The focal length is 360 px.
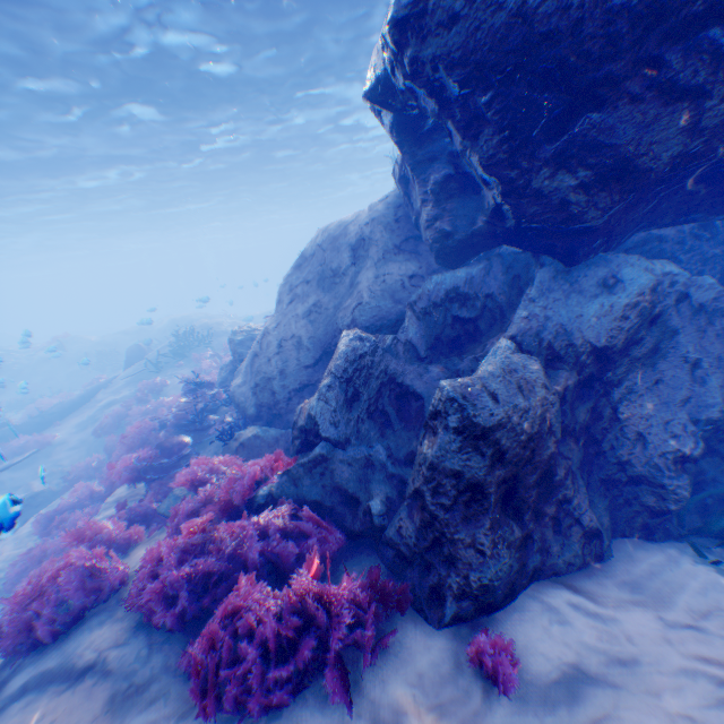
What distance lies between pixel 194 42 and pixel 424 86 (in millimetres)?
11716

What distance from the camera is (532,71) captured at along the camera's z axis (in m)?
3.71

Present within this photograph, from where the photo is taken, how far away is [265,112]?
17.6m

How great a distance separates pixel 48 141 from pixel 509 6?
2138 centimetres

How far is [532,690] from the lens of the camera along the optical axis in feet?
9.48

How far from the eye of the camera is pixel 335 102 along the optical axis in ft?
59.0

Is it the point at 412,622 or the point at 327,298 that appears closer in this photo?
the point at 412,622

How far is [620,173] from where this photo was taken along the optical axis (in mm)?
3941

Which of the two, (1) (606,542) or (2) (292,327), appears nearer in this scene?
(1) (606,542)

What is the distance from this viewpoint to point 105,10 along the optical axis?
9.60 metres

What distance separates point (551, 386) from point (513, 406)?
0.96 metres

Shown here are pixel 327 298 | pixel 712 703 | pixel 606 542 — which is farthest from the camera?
pixel 327 298

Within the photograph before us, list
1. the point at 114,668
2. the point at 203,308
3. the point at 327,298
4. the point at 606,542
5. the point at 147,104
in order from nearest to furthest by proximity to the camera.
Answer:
the point at 114,668 < the point at 606,542 < the point at 327,298 < the point at 147,104 < the point at 203,308

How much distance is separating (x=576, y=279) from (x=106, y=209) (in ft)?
122

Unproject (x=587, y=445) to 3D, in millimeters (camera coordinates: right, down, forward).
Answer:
(3105, 1144, 4980)

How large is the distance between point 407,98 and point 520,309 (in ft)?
10.5

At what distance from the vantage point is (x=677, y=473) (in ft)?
15.1

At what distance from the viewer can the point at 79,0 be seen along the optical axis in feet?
29.9

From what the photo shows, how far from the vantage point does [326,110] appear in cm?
1873

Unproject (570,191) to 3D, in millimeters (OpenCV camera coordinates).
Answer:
(2430, -1982, 4215)

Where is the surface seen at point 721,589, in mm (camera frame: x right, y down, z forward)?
(3951, 2508, 3982)

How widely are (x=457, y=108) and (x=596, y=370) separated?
150 inches

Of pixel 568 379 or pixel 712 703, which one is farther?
pixel 568 379
